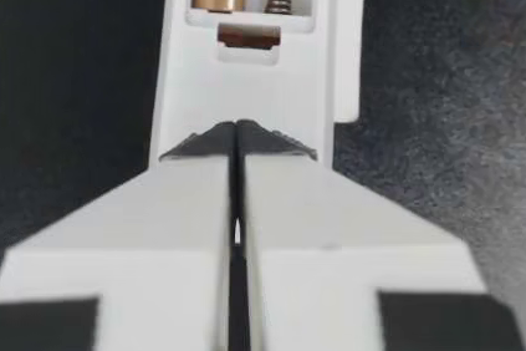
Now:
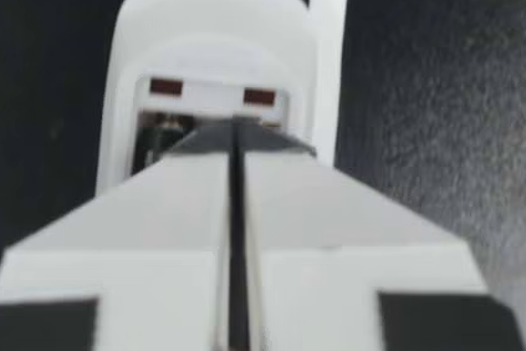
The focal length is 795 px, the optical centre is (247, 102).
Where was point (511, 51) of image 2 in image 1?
out of view
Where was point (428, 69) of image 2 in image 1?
out of view
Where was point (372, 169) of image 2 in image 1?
out of view
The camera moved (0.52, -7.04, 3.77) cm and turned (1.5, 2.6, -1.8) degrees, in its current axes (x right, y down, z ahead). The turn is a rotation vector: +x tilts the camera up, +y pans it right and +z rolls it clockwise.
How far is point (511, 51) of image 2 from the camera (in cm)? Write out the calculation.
Same point in image 1: out of view, so can't triangulate
Depth ≈ 19.5 cm
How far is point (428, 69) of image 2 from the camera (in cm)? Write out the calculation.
Same point in image 1: out of view, so can't triangulate
Depth ≈ 19.3 cm
